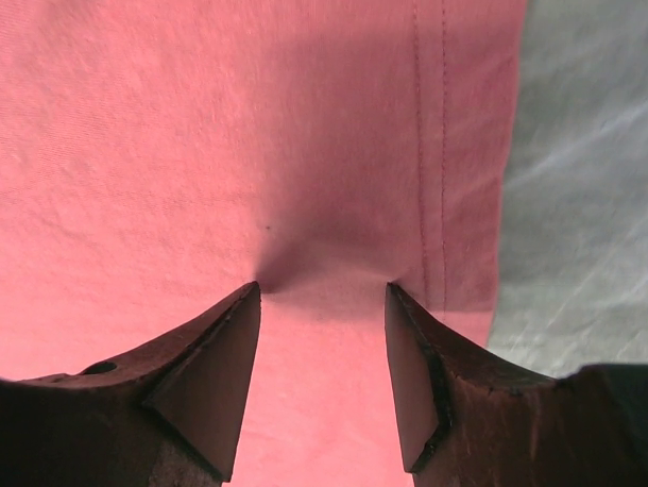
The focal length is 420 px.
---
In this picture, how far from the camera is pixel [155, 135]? 12.1 centimetres
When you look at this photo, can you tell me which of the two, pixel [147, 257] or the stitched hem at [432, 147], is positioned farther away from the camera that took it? Pixel [147, 257]
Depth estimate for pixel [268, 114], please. 11.2 centimetres
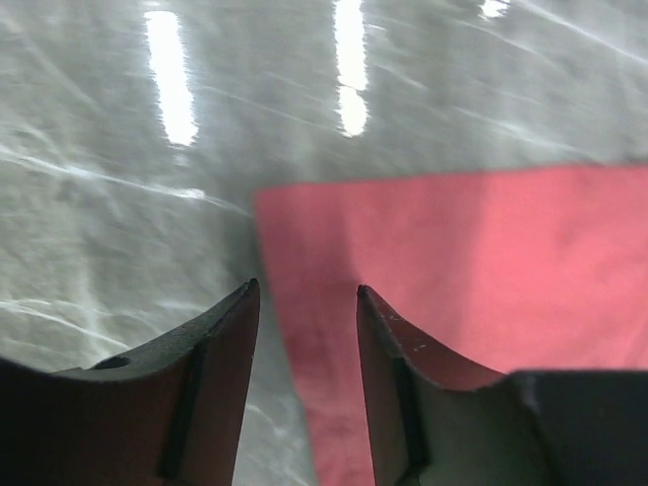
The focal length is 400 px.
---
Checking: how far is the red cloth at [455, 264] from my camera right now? 16.1 centimetres
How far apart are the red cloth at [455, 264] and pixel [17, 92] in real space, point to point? 16.5 centimetres
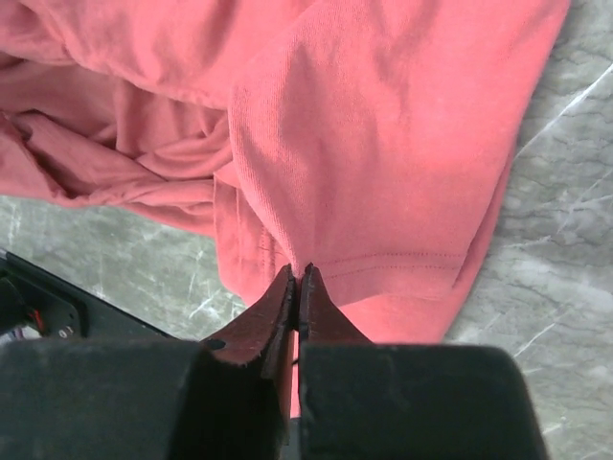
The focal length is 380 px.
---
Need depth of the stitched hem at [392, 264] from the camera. 19.3 centimetres
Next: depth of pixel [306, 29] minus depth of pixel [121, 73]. -5.5 centimetres
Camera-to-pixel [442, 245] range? 19.0 centimetres
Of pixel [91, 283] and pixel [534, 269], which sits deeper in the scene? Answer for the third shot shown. Pixel [91, 283]
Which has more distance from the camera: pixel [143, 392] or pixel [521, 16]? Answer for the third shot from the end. Pixel [521, 16]
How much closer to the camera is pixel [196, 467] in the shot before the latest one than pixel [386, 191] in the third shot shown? 10.4 centimetres
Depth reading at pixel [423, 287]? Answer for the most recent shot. 19.7 centimetres
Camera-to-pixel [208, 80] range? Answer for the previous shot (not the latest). 12.9 centimetres
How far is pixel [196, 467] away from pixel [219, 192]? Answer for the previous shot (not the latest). 9.0 centimetres
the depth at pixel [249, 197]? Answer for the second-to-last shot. 14.3 centimetres
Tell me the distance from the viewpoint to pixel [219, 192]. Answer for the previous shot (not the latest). 14.1 centimetres
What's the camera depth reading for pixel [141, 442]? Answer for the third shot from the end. 6.2 centimetres
